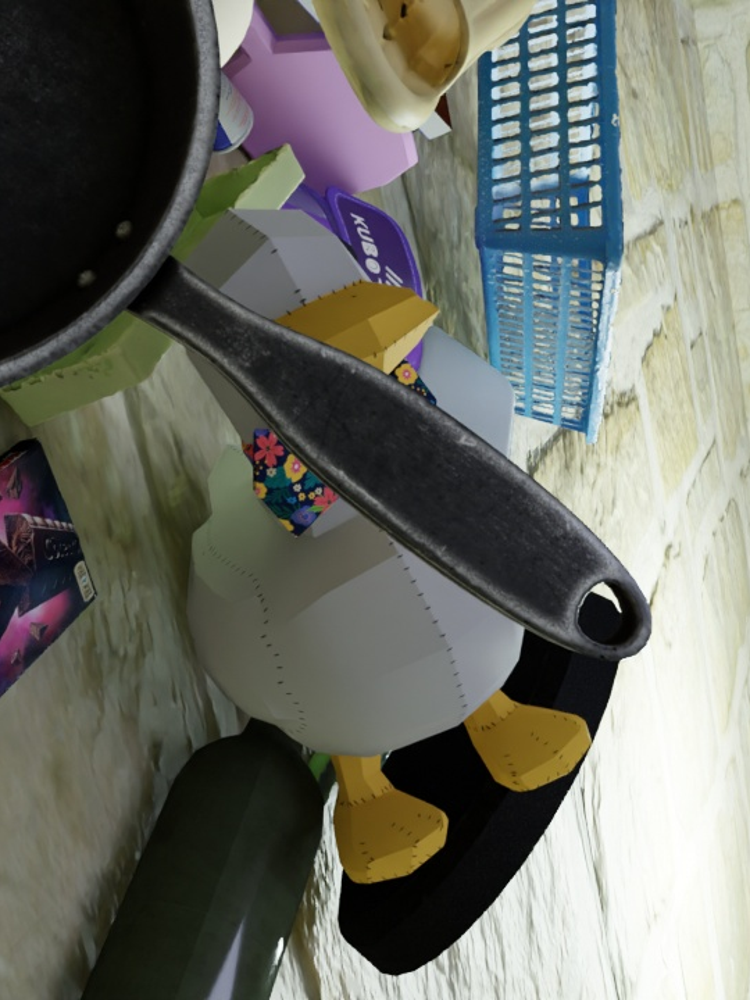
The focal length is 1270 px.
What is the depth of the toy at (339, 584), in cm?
51.4
